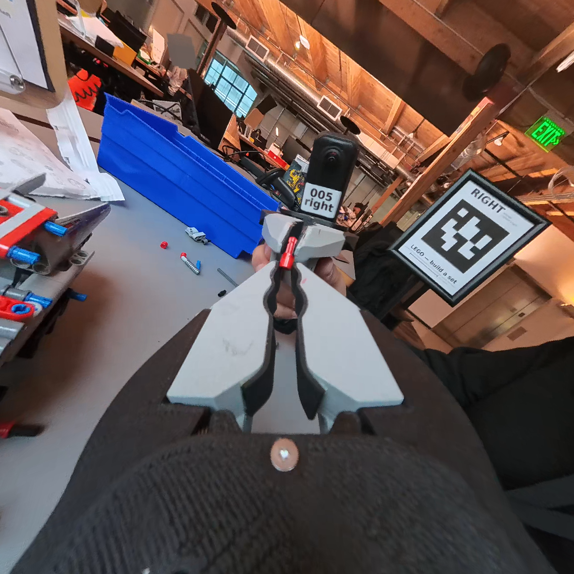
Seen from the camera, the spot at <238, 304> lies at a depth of 3.8 in.
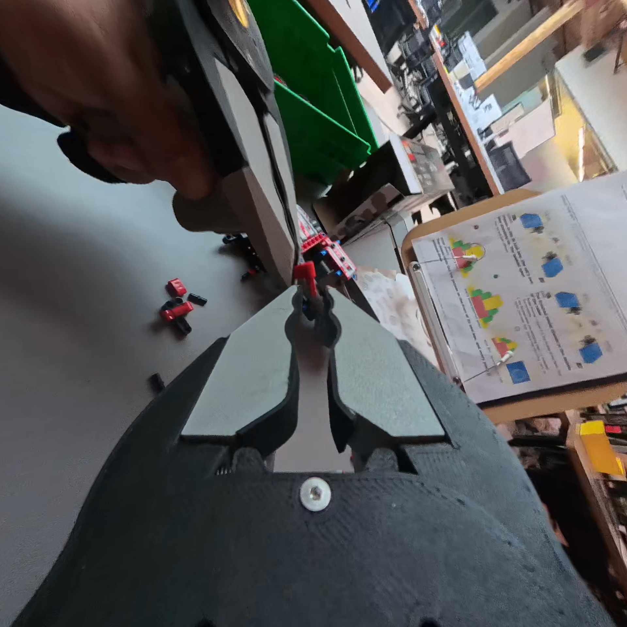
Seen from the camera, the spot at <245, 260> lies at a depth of 11.7 in.
